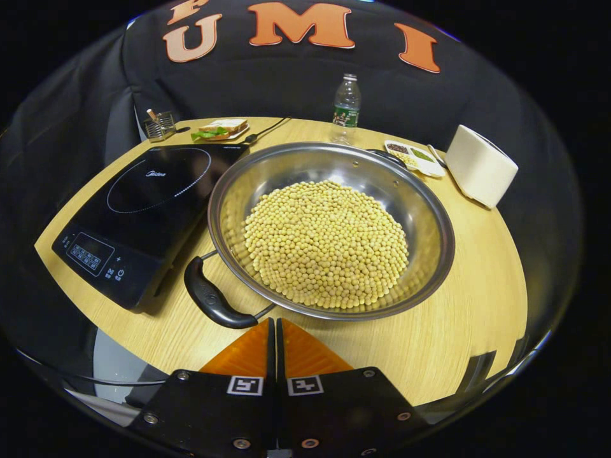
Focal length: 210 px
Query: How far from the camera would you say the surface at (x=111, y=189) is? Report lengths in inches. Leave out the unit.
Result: 9.1
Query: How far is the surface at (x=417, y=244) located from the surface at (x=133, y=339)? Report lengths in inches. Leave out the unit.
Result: 14.4
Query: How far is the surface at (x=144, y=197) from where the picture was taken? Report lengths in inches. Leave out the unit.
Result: 8.9
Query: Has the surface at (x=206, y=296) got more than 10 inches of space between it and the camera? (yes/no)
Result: No.
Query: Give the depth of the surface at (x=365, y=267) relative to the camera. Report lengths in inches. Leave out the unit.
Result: 8.7
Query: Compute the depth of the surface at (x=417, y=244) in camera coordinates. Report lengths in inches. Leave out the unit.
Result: 9.2
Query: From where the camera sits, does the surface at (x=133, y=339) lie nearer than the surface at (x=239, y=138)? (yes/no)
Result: Yes.
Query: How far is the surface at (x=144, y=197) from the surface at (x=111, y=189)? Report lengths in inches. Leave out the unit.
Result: 4.4
